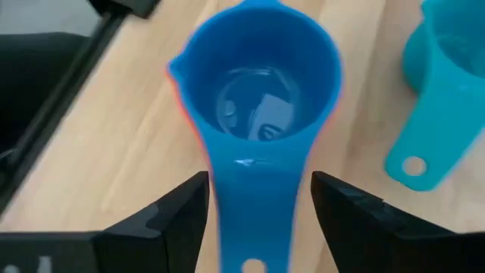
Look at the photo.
In gripper coordinates, the offset from the fingertips to the light blue cup at (449, 111) is 3.9 inches right, 0.9 inches up and 1.2 inches forward.
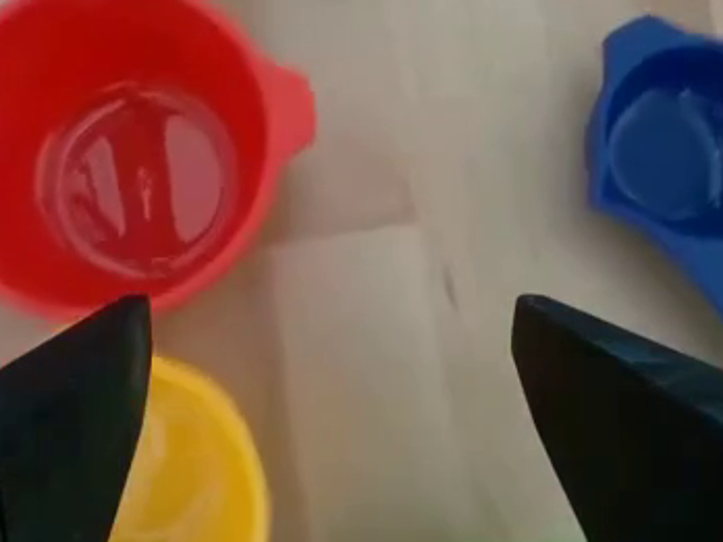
In gripper coordinates, the offset from the fingertips to the red plastic cup is 2.9 inches left, 0.0 inches up and 3.1 inches forward.
